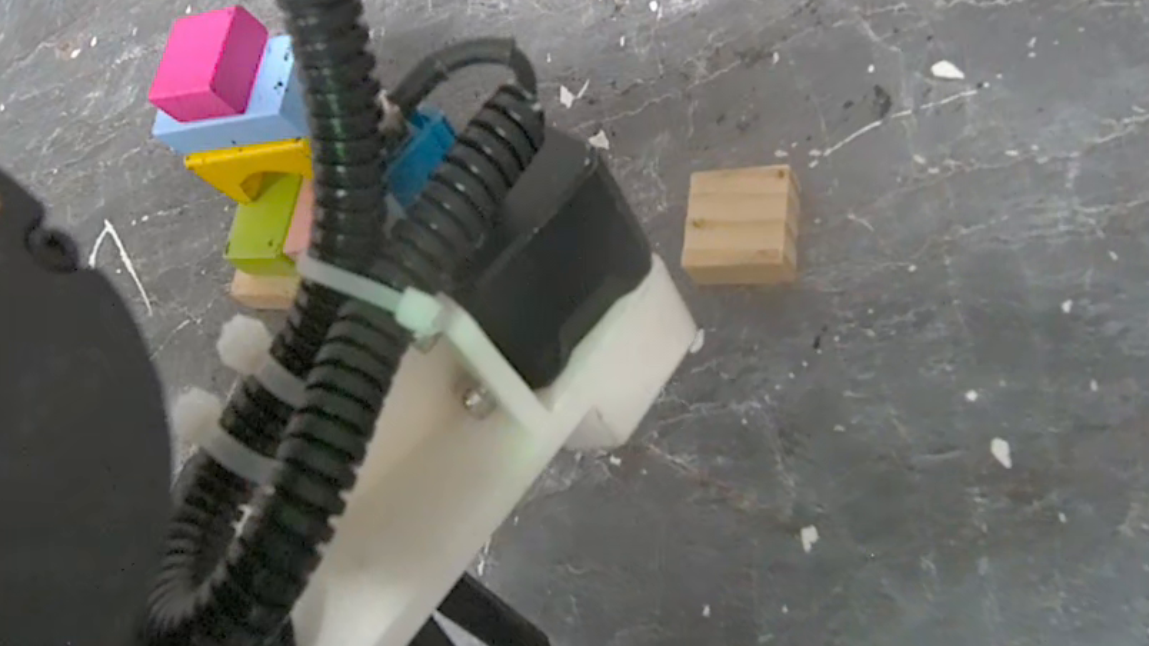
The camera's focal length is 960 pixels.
Looking at the loose tan block, how wide is it? 33 millimeters
depth of the loose tan block 272 millimeters
